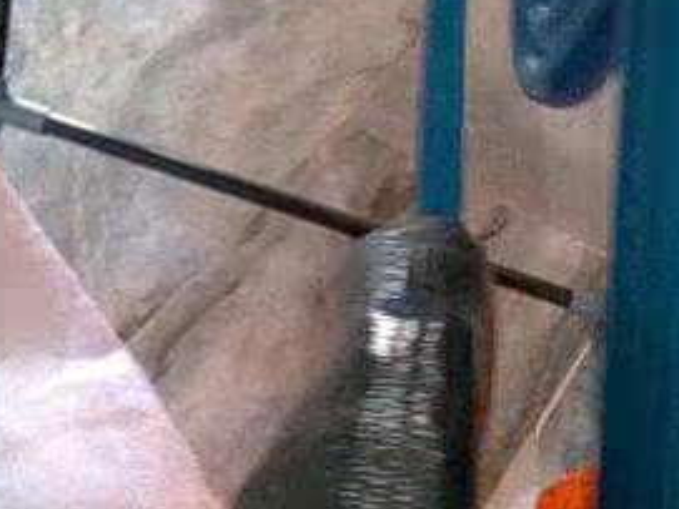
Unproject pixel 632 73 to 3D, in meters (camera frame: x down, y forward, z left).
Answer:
(-0.013, 0.069, -0.021)

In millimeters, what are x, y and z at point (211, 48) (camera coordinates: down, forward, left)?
(-186, 938, 112)

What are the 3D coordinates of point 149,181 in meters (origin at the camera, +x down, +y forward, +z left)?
(-0.060, 0.874, 0.156)

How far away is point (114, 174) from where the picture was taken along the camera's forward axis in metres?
0.869

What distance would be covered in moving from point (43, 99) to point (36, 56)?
0.141 ft

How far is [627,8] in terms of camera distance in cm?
7.3

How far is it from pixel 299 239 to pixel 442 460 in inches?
32.16

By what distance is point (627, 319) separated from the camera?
0.066 m

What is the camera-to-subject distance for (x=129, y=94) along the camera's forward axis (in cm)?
89.9

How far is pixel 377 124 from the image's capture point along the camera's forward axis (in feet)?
3.113

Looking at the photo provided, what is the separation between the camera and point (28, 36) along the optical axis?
903 millimetres

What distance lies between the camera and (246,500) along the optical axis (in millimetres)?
67

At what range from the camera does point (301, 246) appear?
2.892ft

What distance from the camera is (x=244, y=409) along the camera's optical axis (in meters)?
0.819
